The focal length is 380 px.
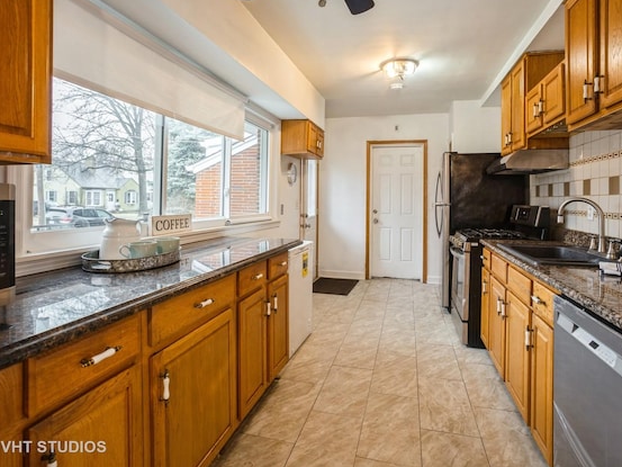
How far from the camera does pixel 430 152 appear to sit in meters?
5.29

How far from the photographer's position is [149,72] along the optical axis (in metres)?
2.01

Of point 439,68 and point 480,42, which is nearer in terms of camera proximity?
point 480,42

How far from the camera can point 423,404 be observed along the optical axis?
2.22 metres

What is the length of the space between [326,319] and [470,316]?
1329 millimetres

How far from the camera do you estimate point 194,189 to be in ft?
8.75

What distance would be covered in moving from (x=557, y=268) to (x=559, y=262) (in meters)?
0.16

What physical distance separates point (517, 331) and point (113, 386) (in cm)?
192

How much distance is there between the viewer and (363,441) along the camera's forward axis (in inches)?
73.7

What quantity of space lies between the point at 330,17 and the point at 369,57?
79cm

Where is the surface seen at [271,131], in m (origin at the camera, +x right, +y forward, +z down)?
(-0.41, 3.87, -1.05)

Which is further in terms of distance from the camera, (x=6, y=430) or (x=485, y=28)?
(x=485, y=28)

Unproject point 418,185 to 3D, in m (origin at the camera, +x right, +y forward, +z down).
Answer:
(1.54, 5.41, -0.69)

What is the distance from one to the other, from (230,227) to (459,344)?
2107 millimetres

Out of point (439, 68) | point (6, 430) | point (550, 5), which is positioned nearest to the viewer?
point (6, 430)

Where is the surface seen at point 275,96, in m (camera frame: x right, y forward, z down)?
(-0.30, 3.10, -1.13)

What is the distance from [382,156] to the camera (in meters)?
5.54

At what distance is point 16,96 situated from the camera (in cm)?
96

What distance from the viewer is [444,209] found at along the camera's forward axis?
3.95 m

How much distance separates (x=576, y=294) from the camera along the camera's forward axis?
4.24ft

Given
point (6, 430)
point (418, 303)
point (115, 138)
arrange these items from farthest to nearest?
point (418, 303) → point (115, 138) → point (6, 430)

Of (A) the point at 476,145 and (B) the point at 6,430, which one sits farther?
(A) the point at 476,145

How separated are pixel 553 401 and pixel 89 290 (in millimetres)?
1756
